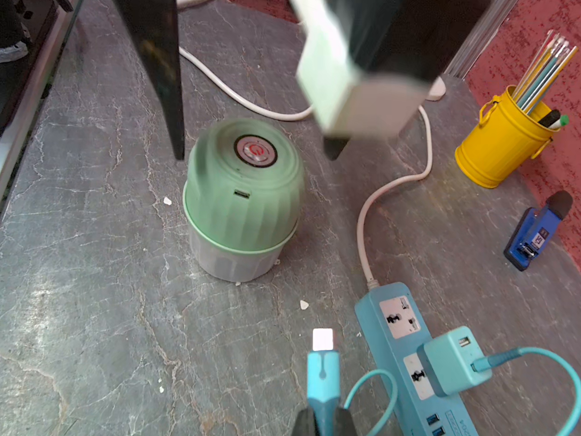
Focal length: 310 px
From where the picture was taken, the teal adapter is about twenty-four centimetres away.
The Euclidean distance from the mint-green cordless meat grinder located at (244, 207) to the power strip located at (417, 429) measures twenty-one centimetres.
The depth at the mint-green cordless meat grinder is twenty centimetres.
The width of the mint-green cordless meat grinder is eight centimetres.
